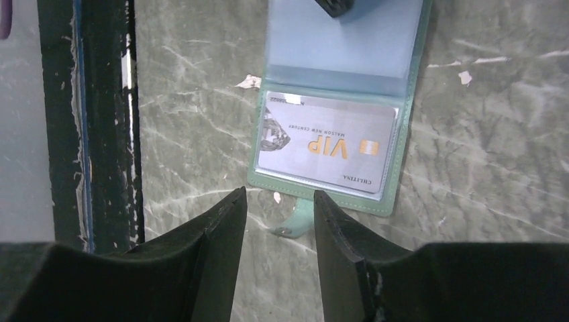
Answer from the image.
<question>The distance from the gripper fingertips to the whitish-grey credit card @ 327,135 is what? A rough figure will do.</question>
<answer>About 7 cm straight-line.</answer>
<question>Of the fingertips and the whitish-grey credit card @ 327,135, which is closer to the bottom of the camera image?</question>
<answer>The fingertips are closer to the bottom edge than the whitish-grey credit card @ 327,135.</answer>
